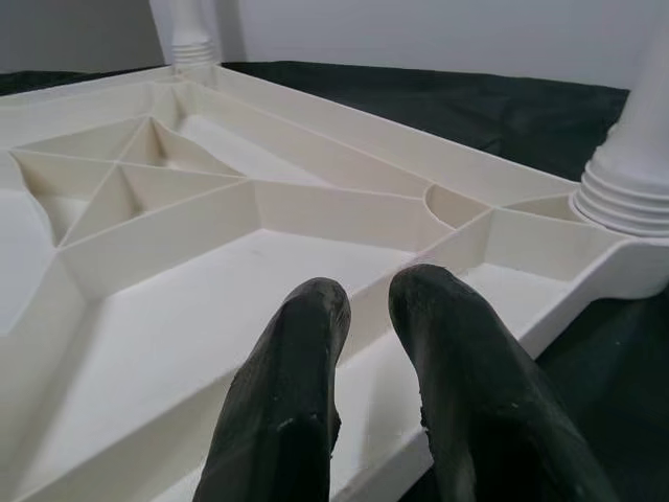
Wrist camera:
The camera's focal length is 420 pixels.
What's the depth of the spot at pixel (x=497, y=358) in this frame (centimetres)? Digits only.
6.4
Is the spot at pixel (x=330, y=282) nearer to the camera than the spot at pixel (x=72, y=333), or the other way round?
spot at pixel (x=330, y=282)
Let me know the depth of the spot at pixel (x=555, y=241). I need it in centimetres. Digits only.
17.9
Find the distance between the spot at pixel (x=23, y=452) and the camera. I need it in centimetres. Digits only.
13.3
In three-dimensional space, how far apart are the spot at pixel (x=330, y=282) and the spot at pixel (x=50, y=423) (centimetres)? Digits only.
12.0
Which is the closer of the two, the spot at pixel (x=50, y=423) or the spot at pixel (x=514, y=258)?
spot at pixel (x=50, y=423)
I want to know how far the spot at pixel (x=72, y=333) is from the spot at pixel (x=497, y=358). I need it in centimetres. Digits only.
17.6
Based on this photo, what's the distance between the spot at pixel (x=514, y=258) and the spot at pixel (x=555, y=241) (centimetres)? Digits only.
1.9
